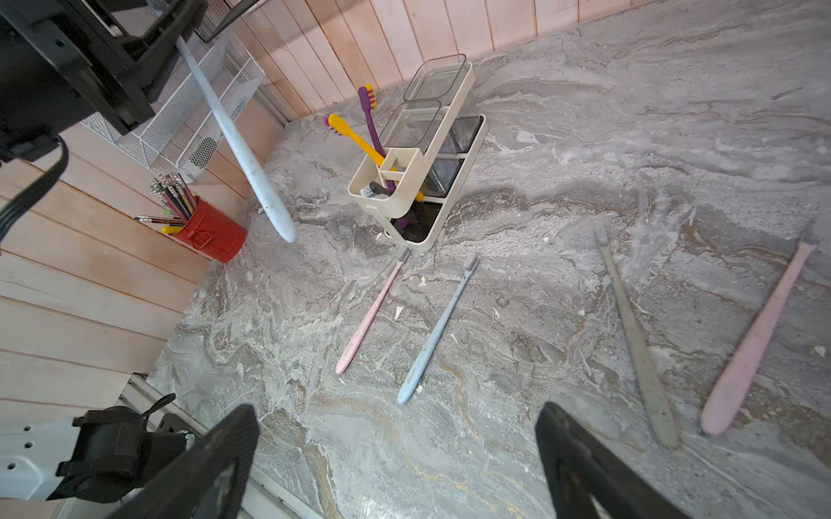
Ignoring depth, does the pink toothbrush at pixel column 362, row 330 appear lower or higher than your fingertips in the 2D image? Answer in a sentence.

The pink toothbrush at pixel column 362, row 330 is higher in the 2D image.

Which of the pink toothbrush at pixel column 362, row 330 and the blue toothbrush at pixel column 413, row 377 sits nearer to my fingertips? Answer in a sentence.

That would be the blue toothbrush.

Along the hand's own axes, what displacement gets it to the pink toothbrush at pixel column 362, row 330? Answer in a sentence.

Move 0.054 m left, 0.176 m down and 0.252 m forward.

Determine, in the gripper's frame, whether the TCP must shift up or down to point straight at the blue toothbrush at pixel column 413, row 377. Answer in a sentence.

You'd move down.

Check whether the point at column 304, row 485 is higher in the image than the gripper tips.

No.

